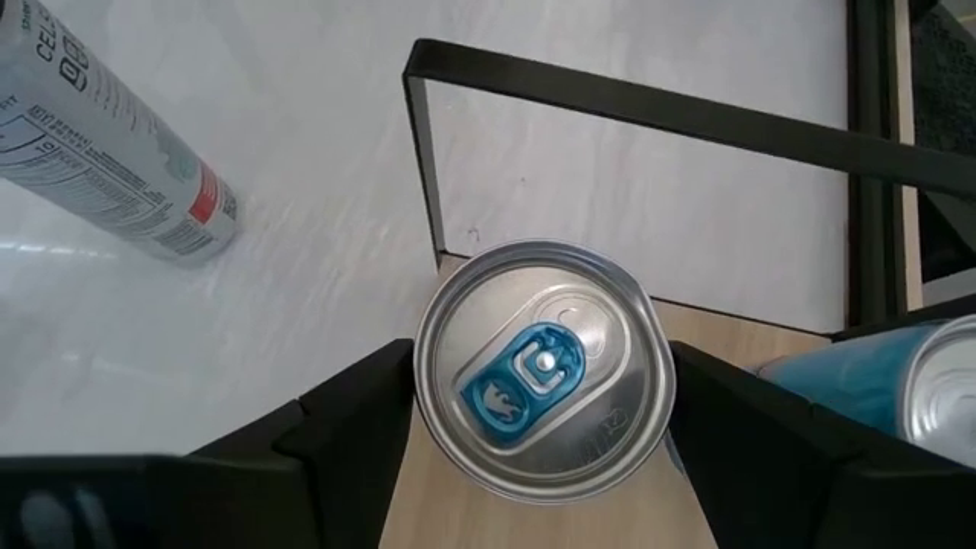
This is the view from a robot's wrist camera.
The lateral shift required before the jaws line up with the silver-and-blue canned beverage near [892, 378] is 0.078m to the right.
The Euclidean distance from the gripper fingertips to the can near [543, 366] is 0.021m.
